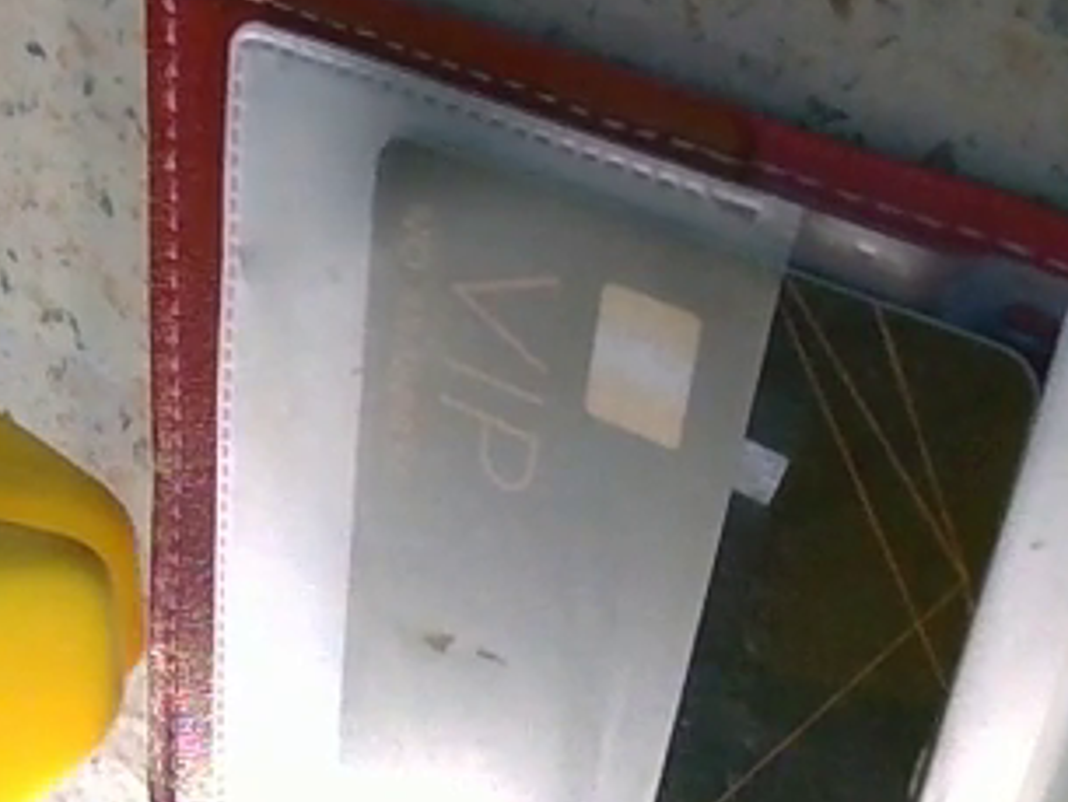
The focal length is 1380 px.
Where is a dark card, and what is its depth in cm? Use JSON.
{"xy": [894, 418], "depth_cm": 9.0}
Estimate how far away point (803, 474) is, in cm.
9.5
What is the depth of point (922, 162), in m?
0.092
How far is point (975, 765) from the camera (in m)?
0.095
